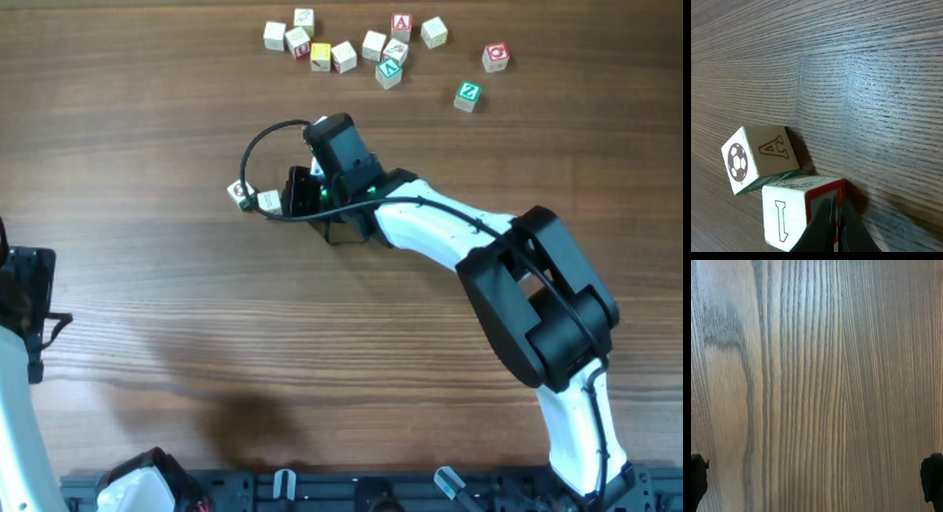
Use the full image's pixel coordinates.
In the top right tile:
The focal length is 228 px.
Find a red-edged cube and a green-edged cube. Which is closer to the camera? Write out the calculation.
Red-edged cube: at (798, 209), depth ≈ 9.7 cm
Green-edged cube: at (758, 158), depth ≈ 12.1 cm
Comparison: 9.7 < 12.1
Closer to the camera: red-edged cube
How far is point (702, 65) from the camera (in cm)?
22.2
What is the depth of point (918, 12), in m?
0.096
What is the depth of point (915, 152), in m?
0.098
